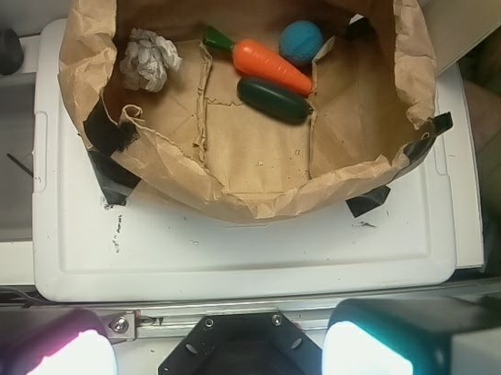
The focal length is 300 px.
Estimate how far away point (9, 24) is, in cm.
29.9
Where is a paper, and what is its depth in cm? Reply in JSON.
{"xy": [149, 61], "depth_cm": 24.9}
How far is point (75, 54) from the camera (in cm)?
19.1
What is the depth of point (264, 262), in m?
0.284
